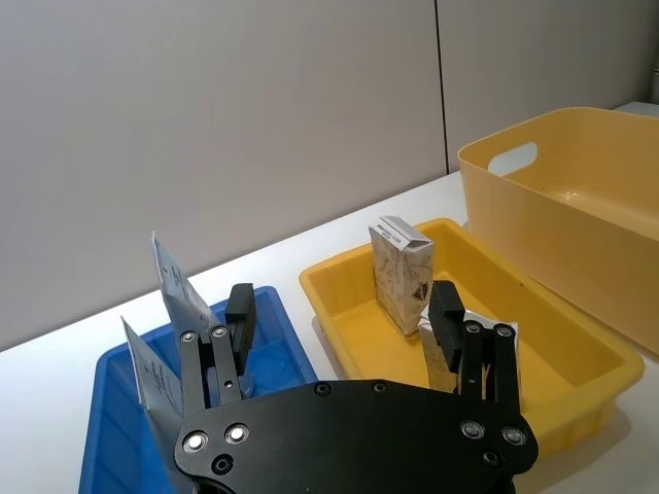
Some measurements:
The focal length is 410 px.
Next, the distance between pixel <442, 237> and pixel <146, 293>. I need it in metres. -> 0.400 m
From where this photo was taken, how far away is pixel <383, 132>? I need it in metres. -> 0.624 m
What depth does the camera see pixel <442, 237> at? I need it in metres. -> 0.434 m
